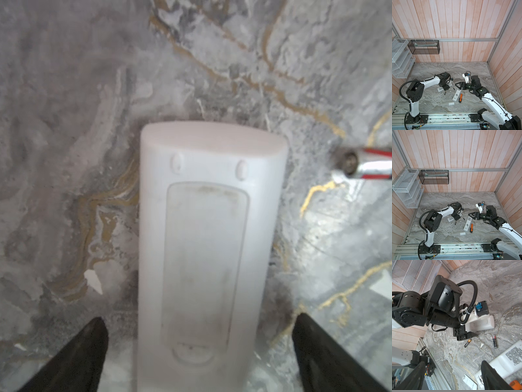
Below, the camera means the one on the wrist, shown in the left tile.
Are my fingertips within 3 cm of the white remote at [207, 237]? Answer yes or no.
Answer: no
